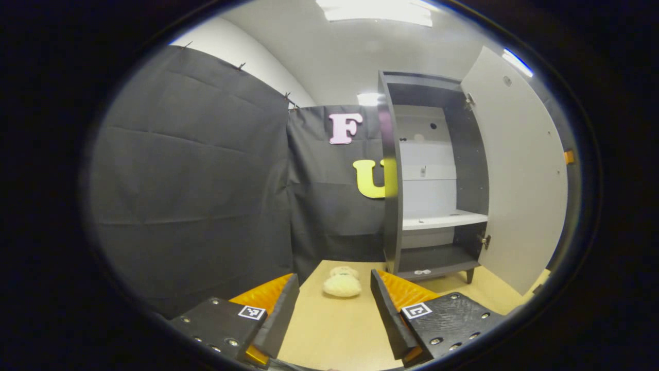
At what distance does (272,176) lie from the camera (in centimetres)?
112.0

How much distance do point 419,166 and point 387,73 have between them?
20.57 inches

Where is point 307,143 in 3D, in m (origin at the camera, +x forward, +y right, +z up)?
(1.363, -0.183, 0.430)

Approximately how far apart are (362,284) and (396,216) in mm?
425

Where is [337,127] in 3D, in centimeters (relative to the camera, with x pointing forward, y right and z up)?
(139.8, 8.2, 61.5)

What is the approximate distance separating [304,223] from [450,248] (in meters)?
1.010

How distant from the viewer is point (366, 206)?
118.0 cm

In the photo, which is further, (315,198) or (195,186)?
(315,198)

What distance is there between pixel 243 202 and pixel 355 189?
0.785m

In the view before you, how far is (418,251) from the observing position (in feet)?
2.139

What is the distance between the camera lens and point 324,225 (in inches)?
47.32

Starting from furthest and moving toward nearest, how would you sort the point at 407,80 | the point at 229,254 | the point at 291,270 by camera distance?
the point at 291,270, the point at 229,254, the point at 407,80

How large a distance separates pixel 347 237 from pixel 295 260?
0.468 meters

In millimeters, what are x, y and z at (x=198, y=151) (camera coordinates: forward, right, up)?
(594, -630, 196)

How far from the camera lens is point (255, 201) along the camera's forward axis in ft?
3.076

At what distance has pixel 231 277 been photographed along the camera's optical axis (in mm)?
639

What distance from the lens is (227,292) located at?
1.879 feet

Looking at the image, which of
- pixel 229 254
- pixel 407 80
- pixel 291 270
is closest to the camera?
pixel 407 80

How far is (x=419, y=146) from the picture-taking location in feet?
2.397

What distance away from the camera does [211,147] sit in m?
0.673

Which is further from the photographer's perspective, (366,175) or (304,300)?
(366,175)

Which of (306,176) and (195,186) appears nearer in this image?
(195,186)

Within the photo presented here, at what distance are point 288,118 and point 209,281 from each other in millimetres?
1564
